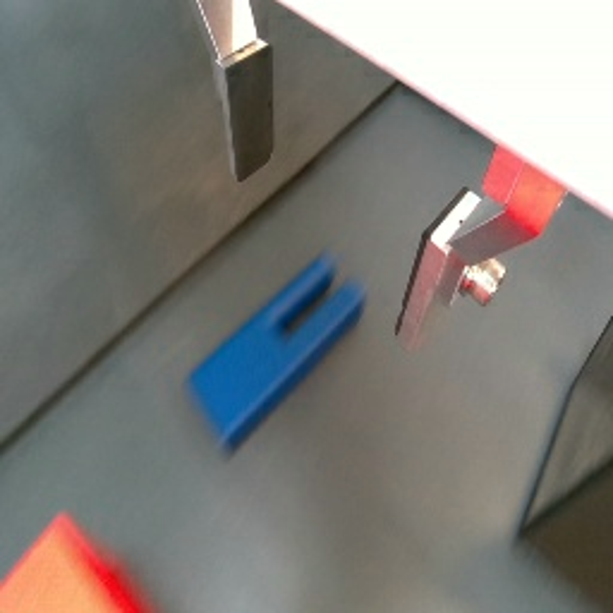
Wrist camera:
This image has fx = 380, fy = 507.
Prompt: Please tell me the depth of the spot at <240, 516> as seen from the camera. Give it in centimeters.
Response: 17.7 cm.

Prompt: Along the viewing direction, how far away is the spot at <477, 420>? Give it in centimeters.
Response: 19.6 cm.

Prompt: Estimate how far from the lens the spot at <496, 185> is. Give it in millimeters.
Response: 94 mm.

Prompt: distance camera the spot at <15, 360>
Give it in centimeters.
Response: 19.2 cm.

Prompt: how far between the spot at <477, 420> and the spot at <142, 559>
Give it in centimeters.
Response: 17.2 cm.

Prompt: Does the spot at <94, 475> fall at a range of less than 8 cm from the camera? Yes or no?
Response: No.

